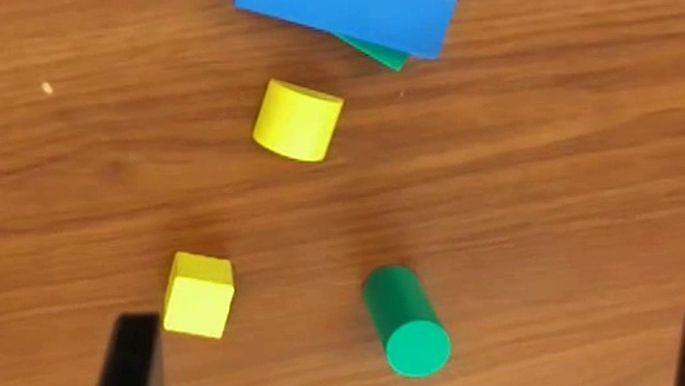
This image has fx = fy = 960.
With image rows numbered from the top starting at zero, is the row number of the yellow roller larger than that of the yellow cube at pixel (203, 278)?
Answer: no
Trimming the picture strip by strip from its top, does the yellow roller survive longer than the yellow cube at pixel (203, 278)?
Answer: no
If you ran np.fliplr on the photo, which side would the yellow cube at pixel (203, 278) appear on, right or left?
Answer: right
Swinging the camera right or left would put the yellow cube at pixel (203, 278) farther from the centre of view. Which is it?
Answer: right
